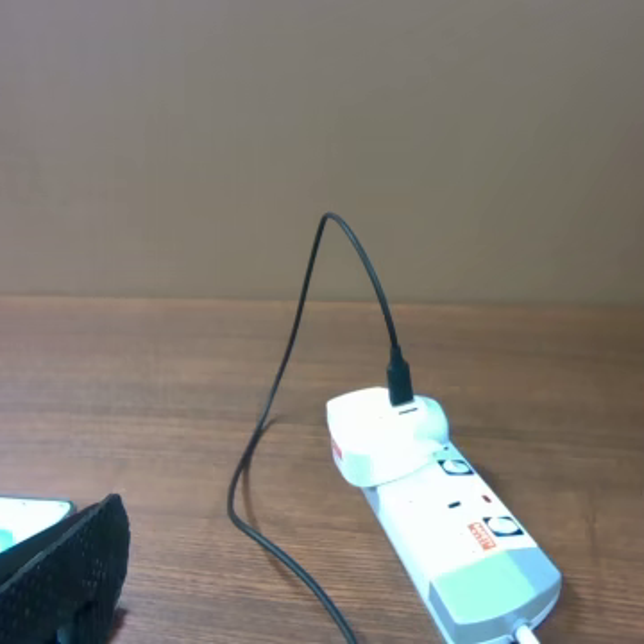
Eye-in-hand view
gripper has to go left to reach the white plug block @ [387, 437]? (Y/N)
Y.
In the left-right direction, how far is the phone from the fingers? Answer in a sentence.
The sideways correction needed to align the end effector with the phone is 25 centimetres left.
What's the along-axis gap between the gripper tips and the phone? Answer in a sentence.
The remaining forward travel before the fingers are even with the phone is 19 centimetres.
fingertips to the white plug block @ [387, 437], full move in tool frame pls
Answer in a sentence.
Using the gripper's own axes, the move from the fingertips to the white plug block @ [387, 437] is 1 centimetre left, 13 centimetres down and 21 centimetres forward.
